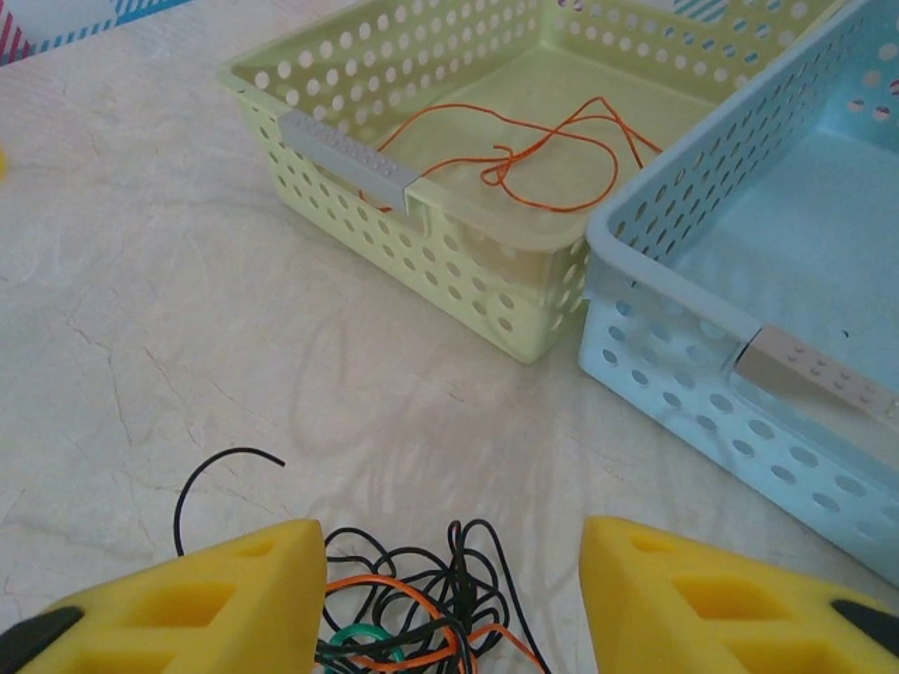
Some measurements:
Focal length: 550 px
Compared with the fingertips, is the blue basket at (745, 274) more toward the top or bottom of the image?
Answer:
The blue basket at (745, 274) is nearer the top of the image than the fingertips.
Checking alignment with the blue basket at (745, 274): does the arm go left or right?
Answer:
Easy: right.
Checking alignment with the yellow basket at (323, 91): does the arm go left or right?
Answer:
Easy: left.
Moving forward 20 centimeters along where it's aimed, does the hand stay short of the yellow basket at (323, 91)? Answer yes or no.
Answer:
Yes.
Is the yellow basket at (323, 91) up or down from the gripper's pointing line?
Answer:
You'd move up.
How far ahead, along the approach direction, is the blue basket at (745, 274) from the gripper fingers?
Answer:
Close to 7.9 inches.
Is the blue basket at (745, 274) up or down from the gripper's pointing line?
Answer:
Go down.
